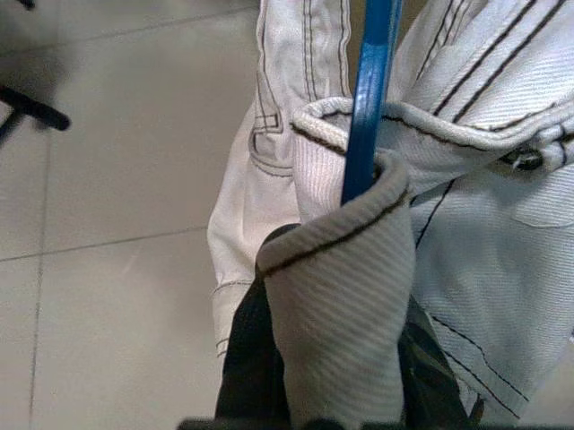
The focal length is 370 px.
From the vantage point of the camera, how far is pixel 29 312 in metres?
0.73

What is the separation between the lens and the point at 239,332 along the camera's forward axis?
0.07 meters

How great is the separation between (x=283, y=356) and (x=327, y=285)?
0.050 feet

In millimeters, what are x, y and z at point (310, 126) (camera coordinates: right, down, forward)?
(4, -16, 64)

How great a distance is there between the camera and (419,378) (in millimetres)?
63

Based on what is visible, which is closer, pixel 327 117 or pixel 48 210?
pixel 327 117

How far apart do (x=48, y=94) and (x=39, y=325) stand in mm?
534

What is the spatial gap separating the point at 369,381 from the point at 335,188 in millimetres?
32

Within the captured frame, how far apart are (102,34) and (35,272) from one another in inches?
23.18

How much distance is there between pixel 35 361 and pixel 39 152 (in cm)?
45.2

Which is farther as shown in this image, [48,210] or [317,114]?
[48,210]

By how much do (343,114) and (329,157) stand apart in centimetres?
1.0

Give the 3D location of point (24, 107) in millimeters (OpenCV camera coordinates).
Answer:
(-602, -248, 819)

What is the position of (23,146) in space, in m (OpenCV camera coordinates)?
(-0.614, -0.162, 0.833)

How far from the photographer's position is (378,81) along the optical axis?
0.06 m

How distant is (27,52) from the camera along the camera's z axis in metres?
0.89

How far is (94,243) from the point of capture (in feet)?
2.50

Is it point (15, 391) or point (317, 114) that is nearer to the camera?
point (317, 114)

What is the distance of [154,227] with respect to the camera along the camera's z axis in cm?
76.2

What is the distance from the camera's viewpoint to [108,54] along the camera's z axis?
34.58 inches

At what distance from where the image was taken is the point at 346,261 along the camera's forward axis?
5.8cm
